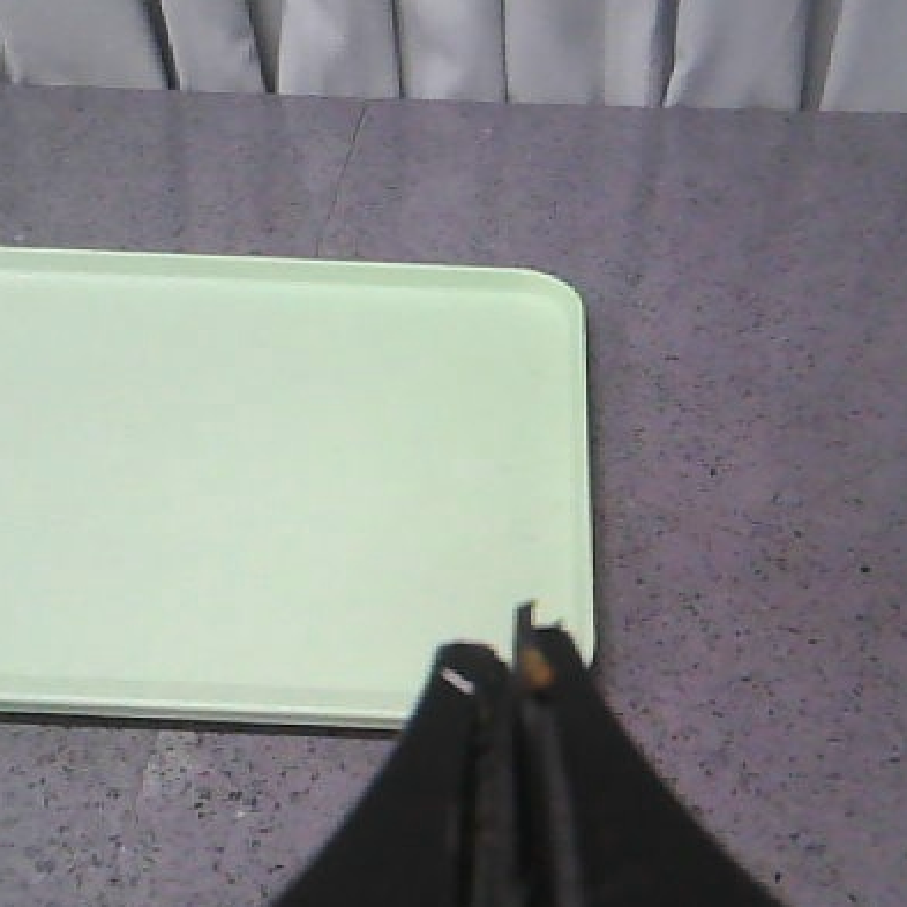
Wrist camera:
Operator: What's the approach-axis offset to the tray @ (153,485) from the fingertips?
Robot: roughly 0.300 m
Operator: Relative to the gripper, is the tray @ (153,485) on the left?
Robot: yes
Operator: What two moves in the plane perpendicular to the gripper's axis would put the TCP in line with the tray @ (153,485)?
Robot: left: 0.133 m; down: 0.108 m
